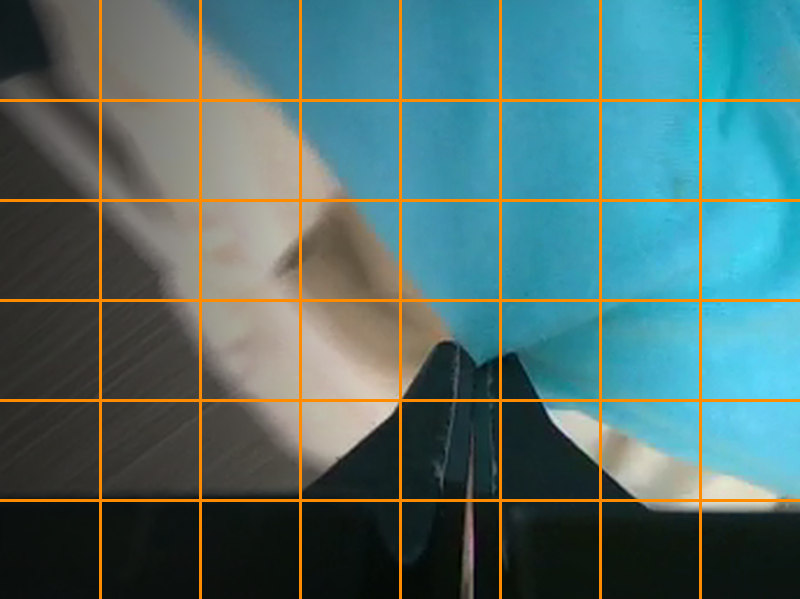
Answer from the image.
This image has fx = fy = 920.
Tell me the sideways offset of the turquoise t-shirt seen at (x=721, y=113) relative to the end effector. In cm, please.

right 4.0

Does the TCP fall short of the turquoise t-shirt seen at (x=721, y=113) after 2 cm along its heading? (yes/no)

Yes

